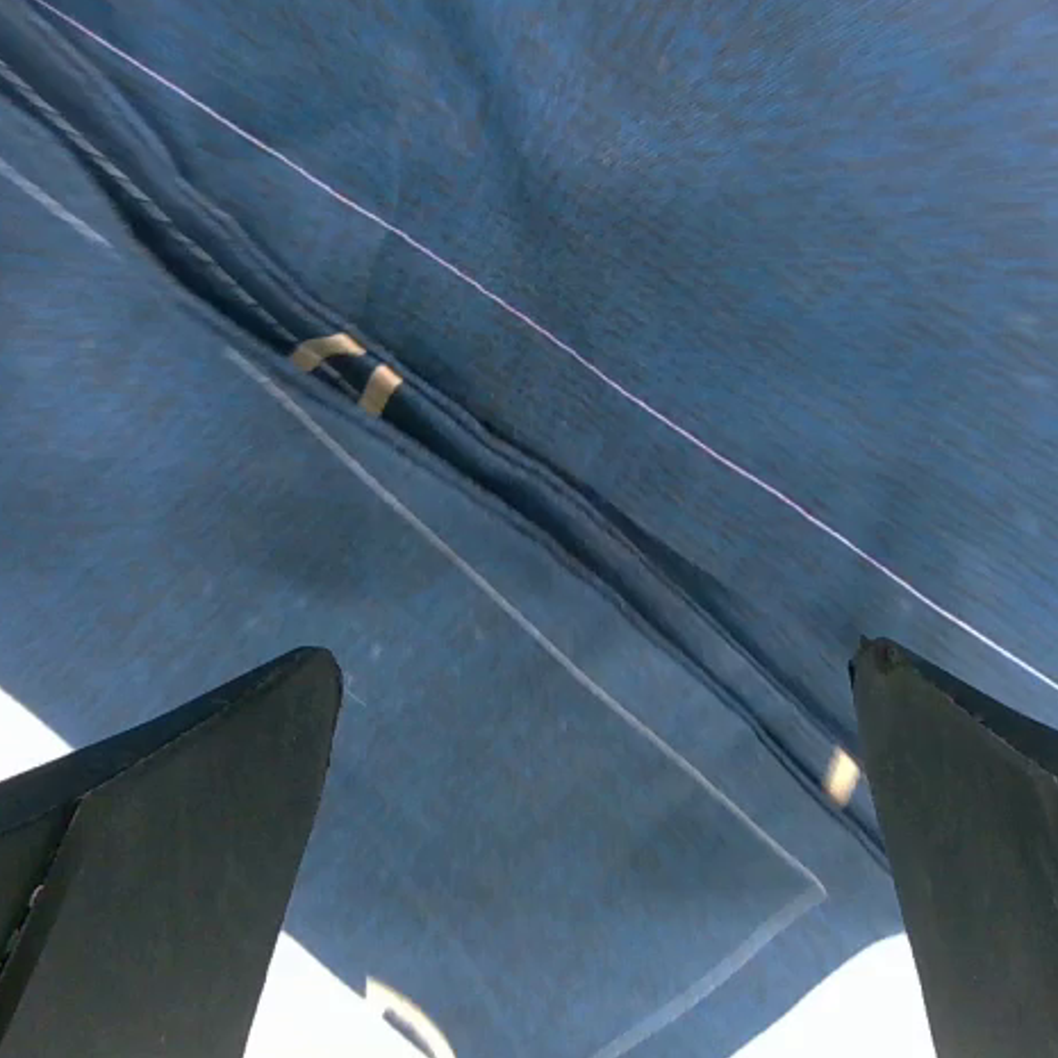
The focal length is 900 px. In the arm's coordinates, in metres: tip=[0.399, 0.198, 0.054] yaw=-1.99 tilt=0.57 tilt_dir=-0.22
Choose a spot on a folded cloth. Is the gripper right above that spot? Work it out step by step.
Folded cloth: pixel (645, 335)
Going straight down, the gripper lands at: (612, 611)
Gap right in the picture ≈ 0.007 m
Gap up in the picture ≈ 0.051 m
Picture right, in the arm's axes = (cos(yaw), sin(yaw)) = (cos(-1.99), sin(-1.99)) = (-0.407, -0.913)
Picture up, in the arm's axes = (-sin(yaw), cos(yaw)) = (0.913, -0.407)
Move = gap right · picture right + gap up · picture up = 0.007 · (-0.407, -0.913) + 0.051 · (0.913, -0.407) = (0.044, -0.027) m
Target = tip + move = (0.399, 0.198) + (0.044, -0.027) = (0.443, 0.171) m
Distance to move = √(0.044² + (-0.027)²) = 0.052 m
Lined up (within 0.02 m)? 0.052 ≥ 0.02, so no
